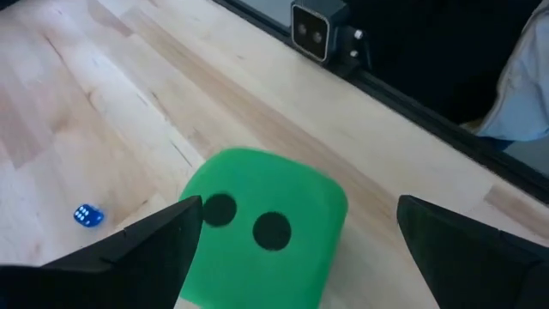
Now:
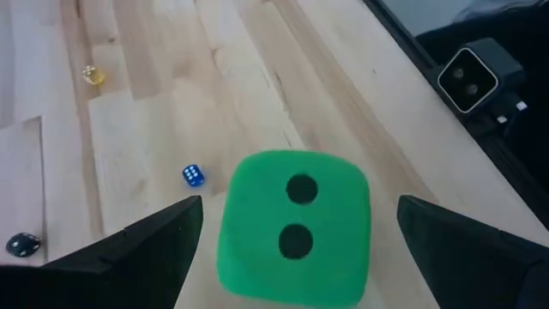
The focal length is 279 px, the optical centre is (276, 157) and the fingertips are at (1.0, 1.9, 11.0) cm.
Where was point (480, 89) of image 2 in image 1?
[322, 34]
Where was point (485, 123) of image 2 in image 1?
[348, 62]
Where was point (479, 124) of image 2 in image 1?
[343, 64]
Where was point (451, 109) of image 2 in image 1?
[316, 62]
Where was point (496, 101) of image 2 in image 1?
[339, 39]
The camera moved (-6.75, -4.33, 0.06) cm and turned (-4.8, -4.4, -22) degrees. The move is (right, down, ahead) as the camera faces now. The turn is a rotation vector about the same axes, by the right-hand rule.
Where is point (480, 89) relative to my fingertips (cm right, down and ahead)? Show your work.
Match in image 1: (322, 34)
Lens distortion: small
Corrected for the turn = (322, 34) rotated by (4.8, 4.4, 22) degrees = (396, 35)
Disparity in x = 396 - 480 = -84 px
Pixels from centre = 396 - 276 = 120 px
Depth = (focal length * move right - pixels from centre * move ahead) / disparity = (279 * (-6.75) - 120 * 0.06) / (-84) = (-1883.25 - 7.2) / (-84) = -1890.45 / (-84) = 22.5 cm
Right of the camera ≈ 16.7 cm
Down from the camera ≈ -5.5 cm
Offset = (right, down, depth) - fingertips = (16.7, -5.5, 22.5) - (1.0, 1.9, 11.0) = (15.7, -7.4, 11.5) cm
Between the fingers? no
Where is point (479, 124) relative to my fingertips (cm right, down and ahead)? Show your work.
Match in image 1: (343, 64)
Lens distortion: small
Corrected for the turn = (343, 64) rotated by (4.8, 4.4, 22) degrees = (404, 73)
Disparity in x = 404 - 479 = -75 px
Pixels from centre = 404 - 276 = 128 px
Depth = (focal length * move right - pixels from centre * move ahead) / disparity = (279 * (-6.75) - 128 * 0.06) / (-75) = (-1883.25 - 7.68) / (-75) = -1890.93 / (-75) = 25.2 cm
Right of the camera ≈ 18.6 cm
Down from the camera ≈ -3.1 cm
Offset = (right, down, depth) - fingertips = (18.6, -3.1, 25.2) - (1.0, 1.9, 11.0) = (17.6, -5.0, 14.2) cm
Between the fingers? no
